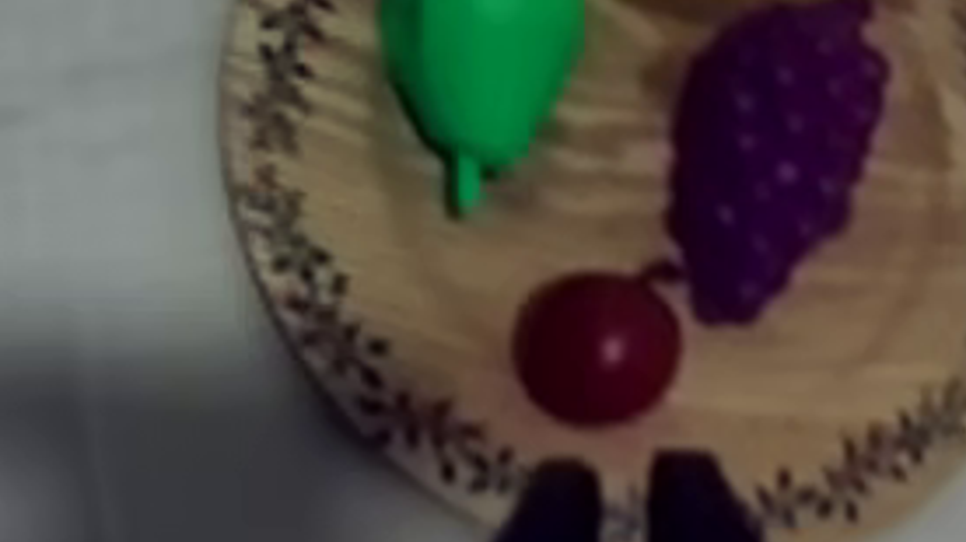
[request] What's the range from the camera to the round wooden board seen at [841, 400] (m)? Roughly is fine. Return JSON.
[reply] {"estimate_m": 0.46}
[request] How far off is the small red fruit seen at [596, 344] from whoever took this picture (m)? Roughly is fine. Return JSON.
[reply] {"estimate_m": 0.39}
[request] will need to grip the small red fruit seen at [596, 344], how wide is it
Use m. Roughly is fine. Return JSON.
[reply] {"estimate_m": 0.05}
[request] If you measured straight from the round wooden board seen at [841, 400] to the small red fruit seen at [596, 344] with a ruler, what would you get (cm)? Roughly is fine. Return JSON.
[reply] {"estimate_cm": 10}
